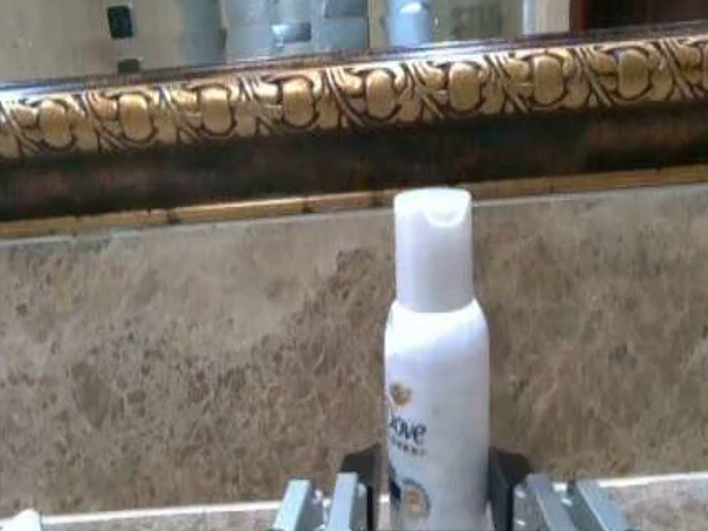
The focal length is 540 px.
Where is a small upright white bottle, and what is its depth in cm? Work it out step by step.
Position in the image: (435, 369)
Endpoints: (384, 360), (488, 360)
Apparent size = 488 - 384 = 104 px
Physical size ≈ 3.7 cm
Distance = focal length * physical size / apparent size = 540 * 3.7 / 104 = 19.2 cm
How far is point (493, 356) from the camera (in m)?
0.283
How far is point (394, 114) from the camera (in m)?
0.260
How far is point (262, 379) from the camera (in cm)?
29.0
